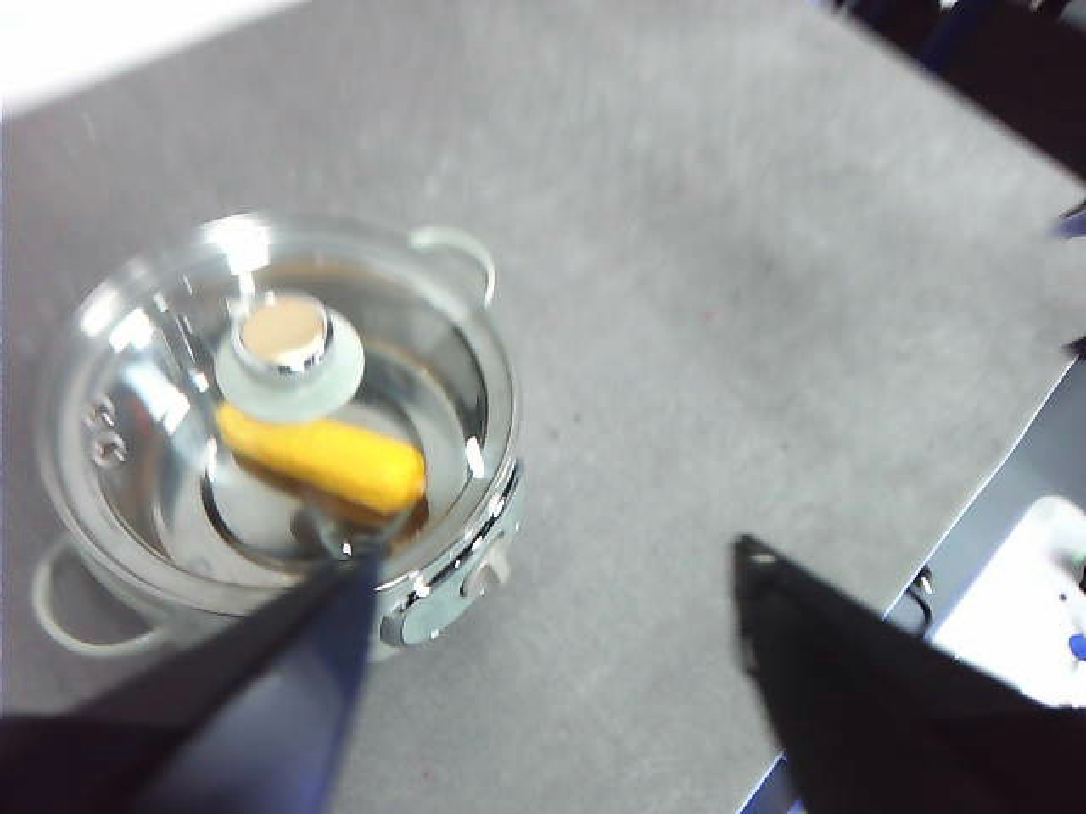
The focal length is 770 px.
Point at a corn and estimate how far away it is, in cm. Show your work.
Pixel: (321, 460)
Edge pixels: (217, 419), (425, 488)
Span in the image = √((425 − 217)² + (488 − 419)²) = 219 px
Real span ≈ 13.4 cm
Distance = focal length × real span ÷ span in the image = 770 × 13.4 ÷ 219 = 47.1 cm
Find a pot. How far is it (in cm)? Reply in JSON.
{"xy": [450, 584], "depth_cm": 40.7}
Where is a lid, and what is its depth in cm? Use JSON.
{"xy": [129, 392], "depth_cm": 42.1}
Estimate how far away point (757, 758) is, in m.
0.483
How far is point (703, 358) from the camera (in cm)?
63.4
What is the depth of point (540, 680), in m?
0.490
